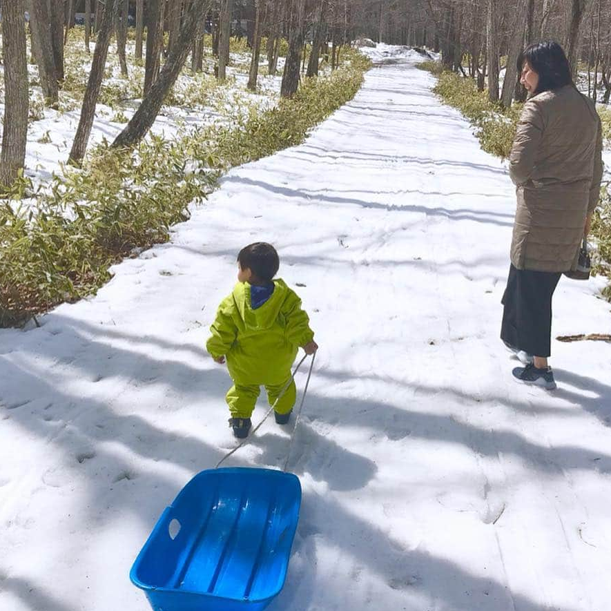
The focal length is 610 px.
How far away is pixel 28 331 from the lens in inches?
163

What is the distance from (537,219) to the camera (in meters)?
3.38

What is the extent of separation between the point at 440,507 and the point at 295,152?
28.5ft

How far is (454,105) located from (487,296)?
16750 mm

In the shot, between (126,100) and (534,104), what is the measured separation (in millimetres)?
13760

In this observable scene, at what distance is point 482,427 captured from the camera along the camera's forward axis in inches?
128

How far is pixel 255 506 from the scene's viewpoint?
2.58 meters

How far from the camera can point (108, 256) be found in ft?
17.7

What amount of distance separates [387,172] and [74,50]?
63.0 ft

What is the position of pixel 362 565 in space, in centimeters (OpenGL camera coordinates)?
(22, -101, -239)

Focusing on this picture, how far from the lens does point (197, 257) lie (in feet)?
18.2

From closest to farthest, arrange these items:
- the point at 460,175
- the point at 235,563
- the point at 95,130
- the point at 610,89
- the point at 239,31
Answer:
the point at 235,563 → the point at 460,175 → the point at 95,130 → the point at 610,89 → the point at 239,31

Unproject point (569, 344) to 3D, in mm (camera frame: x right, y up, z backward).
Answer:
(1804, -268, -4154)

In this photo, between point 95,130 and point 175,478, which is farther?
point 95,130

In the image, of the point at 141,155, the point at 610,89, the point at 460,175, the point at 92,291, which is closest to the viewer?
the point at 92,291

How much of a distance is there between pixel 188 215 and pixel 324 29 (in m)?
24.3

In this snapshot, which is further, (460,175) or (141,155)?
(460,175)

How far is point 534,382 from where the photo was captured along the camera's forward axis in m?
3.67

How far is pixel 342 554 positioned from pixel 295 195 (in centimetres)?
579

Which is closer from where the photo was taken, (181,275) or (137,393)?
(137,393)

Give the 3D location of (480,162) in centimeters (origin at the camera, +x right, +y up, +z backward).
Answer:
(299, 244, -1035)

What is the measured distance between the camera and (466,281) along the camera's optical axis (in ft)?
17.1

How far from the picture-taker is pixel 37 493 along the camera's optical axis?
271 centimetres
